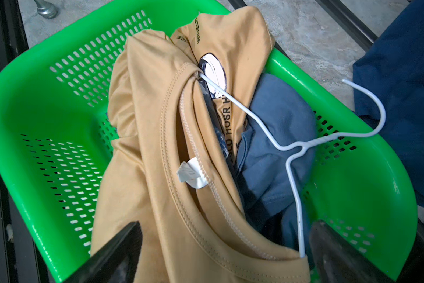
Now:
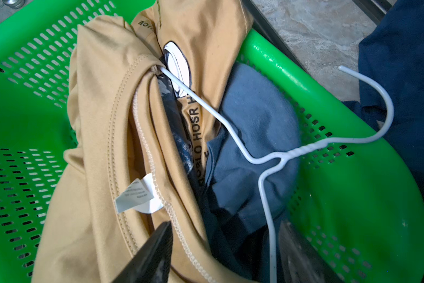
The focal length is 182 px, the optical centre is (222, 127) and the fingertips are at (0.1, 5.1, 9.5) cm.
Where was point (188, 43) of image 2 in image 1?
[225, 55]
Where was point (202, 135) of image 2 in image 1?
[232, 130]
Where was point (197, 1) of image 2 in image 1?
[234, 23]
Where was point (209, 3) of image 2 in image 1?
[244, 26]
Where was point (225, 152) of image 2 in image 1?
[256, 142]
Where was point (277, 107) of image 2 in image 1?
[298, 107]
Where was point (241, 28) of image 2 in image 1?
[267, 46]
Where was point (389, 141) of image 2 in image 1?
[383, 136]
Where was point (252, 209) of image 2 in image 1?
[274, 193]
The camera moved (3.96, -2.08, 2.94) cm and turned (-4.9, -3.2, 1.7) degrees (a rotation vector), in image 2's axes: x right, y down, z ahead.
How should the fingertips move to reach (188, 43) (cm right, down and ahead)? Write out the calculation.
In image 1: (225, 55)
Lens distortion: small
Corrected for the turn = (225, 55) rotated by (4.9, 3.2, -1.7) degrees = (233, 36)
Shift in x = 233 - 188 = 45 px
Pixels from centre = 233 - 222 = 11 px
Depth = (focal length × move right - pixels from centre × move ahead) / shift = (182 × 3.96 - 11 × 2.94) / 45 = (720.72 - 32.34) / 45 = 688.38 / 45 = 15.3 cm
Right of the camera ≈ -2.9 cm
Down from the camera ≈ -6.6 cm
From the fingertips = (right, down, depth) - fingertips = (-2.9, -6.6, 15.3) - (0.1, 5.1, 9.5) = (-3.0, -11.7, 5.8) cm
Would closing now pinch that exact spot? no
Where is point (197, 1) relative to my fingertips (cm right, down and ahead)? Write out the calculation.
In image 1: (234, 23)
Lens distortion: small
Corrected for the turn = (234, 23) rotated by (4.9, 3.2, -1.7) degrees = (242, 0)
Shift in x = 242 - 197 = 45 px
Pixels from centre = 242 - 222 = 20 px
Depth = (focal length × move right - pixels from centre × move ahead) / shift = (182 × 3.96 - 20 × 2.94) / 45 = (720.72 - 58.8) / 45 = 661.92 / 45 = 14.7 cm
Right of the camera ≈ -2.0 cm
Down from the camera ≈ -9.5 cm
From the fingertips = (right, down, depth) - fingertips = (-2.0, -9.5, 14.7) - (0.1, 5.1, 9.5) = (-2.1, -14.6, 5.2) cm
Would closing now pinch that exact spot? no
